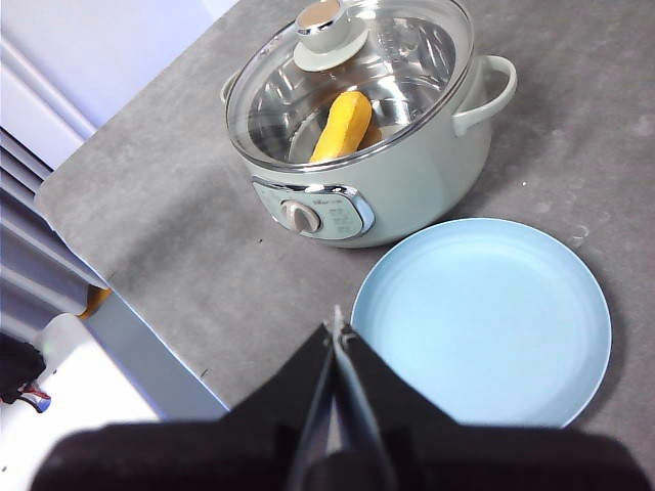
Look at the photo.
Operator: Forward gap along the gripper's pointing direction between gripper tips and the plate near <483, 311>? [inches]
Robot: 9in
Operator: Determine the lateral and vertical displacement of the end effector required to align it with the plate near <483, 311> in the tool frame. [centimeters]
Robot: right by 12cm, then down by 12cm
